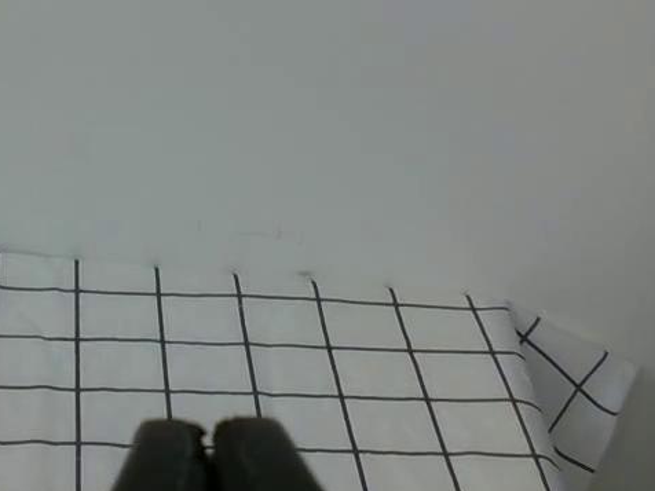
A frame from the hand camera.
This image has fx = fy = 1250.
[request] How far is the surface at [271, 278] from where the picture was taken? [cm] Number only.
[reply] 76.8
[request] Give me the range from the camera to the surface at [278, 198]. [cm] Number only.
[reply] 73.4
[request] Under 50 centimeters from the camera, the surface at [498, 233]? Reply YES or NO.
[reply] NO.
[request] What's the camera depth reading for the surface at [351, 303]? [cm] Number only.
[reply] 76.4
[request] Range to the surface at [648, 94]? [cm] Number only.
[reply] 71.7
